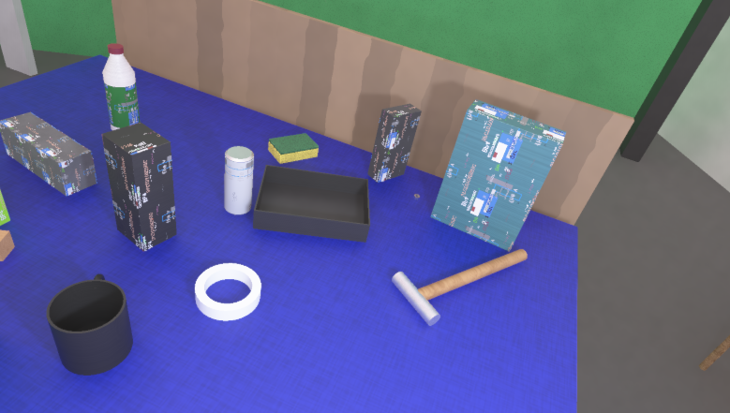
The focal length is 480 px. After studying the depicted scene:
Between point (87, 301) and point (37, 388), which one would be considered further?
point (87, 301)

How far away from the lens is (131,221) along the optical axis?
818 millimetres

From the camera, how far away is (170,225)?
0.861 m

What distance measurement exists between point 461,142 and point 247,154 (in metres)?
0.418

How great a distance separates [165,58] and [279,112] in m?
0.394

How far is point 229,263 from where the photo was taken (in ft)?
2.701

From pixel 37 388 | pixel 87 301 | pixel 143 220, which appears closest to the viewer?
pixel 37 388

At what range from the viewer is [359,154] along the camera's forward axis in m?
1.239

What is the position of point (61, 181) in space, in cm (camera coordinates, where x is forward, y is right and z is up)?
(89.7, -56.7, 4.8)

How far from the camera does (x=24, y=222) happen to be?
0.845 m

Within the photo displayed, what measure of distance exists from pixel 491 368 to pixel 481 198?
1.174 ft

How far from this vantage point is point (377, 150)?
3.658ft

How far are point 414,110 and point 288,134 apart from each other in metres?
0.356

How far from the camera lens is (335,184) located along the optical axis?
1073 millimetres

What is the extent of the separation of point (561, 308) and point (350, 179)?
508 mm

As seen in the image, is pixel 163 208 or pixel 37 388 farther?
pixel 163 208

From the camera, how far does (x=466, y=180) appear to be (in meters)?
0.991

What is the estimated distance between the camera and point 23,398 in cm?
61.1

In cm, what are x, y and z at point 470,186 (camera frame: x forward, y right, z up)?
(99.4, 22.1, 4.1)

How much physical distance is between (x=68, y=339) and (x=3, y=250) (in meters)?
0.283

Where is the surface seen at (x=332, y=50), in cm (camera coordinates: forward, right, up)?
(123.4, -8.4, 40.5)

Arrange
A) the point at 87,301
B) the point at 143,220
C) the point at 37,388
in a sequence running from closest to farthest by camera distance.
the point at 37,388, the point at 87,301, the point at 143,220
